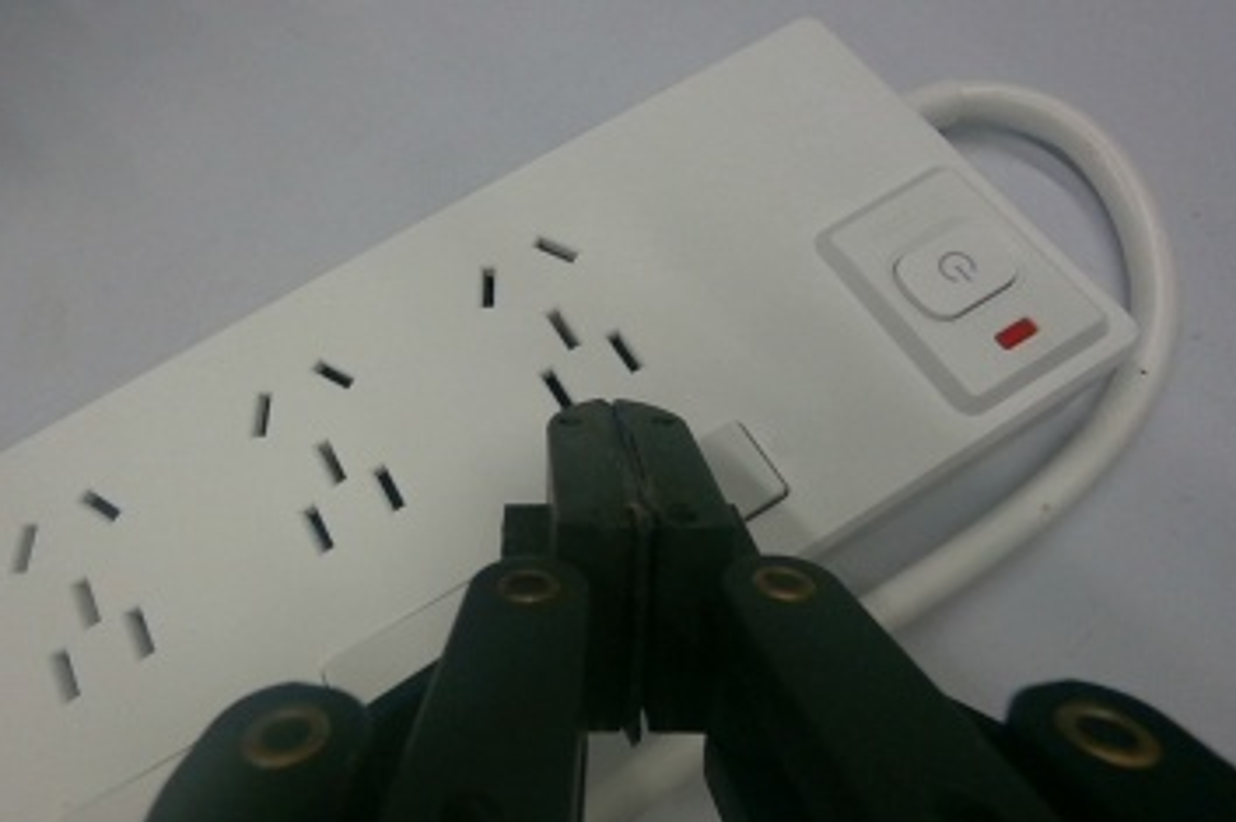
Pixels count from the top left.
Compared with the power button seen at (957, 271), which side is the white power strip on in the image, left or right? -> left
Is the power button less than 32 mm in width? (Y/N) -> Y
